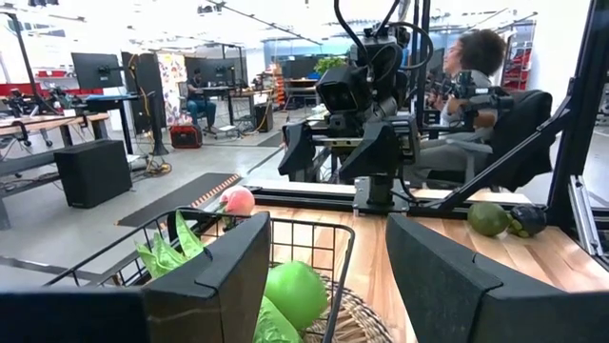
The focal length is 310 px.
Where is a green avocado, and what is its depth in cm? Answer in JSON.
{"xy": [489, 219], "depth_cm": 61.3}
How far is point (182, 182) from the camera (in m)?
3.704
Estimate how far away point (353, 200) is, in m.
0.794
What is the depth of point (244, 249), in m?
0.076
